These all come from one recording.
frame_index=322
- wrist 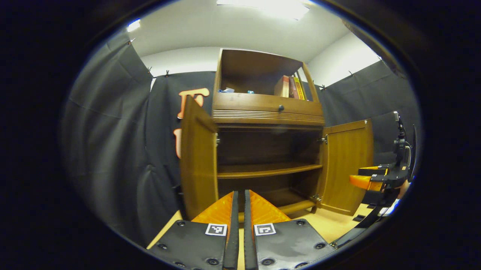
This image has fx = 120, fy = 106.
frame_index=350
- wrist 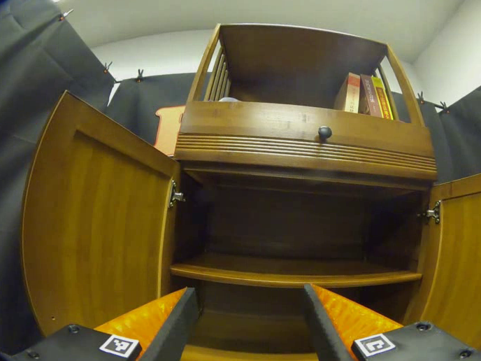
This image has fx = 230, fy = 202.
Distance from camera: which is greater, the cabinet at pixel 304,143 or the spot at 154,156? the cabinet at pixel 304,143
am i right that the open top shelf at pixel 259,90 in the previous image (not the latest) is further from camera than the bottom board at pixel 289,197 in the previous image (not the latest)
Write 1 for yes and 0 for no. 1
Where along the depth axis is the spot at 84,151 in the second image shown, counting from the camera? 7.9 inches
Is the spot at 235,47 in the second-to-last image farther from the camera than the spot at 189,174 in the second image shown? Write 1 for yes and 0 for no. 1
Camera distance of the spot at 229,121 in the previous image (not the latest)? 18.3 inches
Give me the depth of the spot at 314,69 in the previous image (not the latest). 65.8 inches
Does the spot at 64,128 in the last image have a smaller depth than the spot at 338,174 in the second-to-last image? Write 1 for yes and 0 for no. 1
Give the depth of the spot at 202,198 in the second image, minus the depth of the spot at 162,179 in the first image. -7.7 inches
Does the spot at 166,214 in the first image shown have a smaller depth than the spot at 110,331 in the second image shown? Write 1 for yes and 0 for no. 0
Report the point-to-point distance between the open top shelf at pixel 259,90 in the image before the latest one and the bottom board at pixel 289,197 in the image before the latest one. 37.5 inches
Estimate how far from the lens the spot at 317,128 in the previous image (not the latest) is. 20.8 inches
